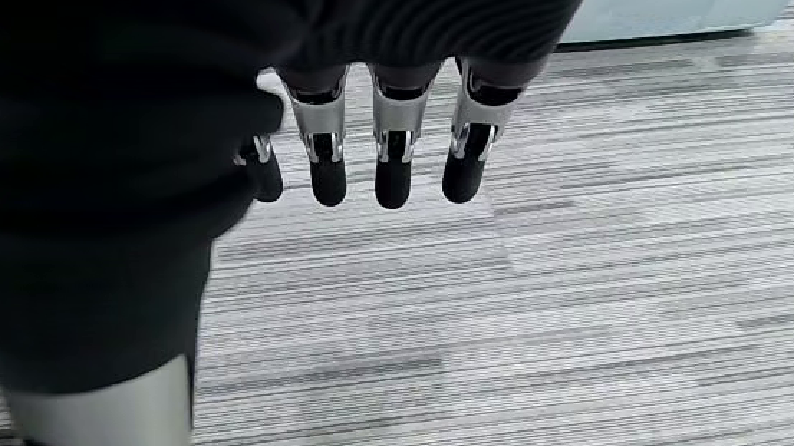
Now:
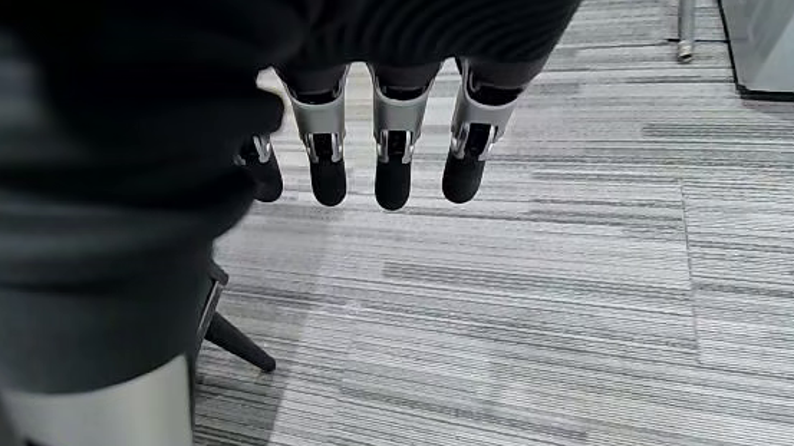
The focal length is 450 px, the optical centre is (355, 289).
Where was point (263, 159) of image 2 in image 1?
on the gripper
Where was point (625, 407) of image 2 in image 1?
[466, 326]
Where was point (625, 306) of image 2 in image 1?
[448, 241]
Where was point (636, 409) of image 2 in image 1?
[475, 325]
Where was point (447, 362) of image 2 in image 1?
[304, 330]
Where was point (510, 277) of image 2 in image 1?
[345, 236]
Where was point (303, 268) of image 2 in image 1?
hidden
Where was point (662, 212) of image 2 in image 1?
hidden
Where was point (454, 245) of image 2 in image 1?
[286, 217]
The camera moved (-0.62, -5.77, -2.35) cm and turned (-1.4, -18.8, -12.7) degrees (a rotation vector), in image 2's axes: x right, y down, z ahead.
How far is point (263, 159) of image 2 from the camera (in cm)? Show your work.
Same point in image 1: it moves with the camera, so can't triangulate
Depth ~ 16.0 cm
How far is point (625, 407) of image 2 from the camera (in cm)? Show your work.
Same point in image 1: (466, 326)
Lens distortion: small
Without the rotation = (466, 326) rotated by (1.4, 18.8, 12.7) degrees = (629, 365)
Parallax in y = 365 - 407 = -42 px
Pixels from centre = 365 - 289 = 76 px
Depth = (focal length * move down - pixels from centre * move ahead) / parallax = (450 * (-5.77) - 76 * (-2.35)) / (-42) = (-2596.5 - (-178.6)) / (-42) = -2417.9 / (-42) = 57.6 cm
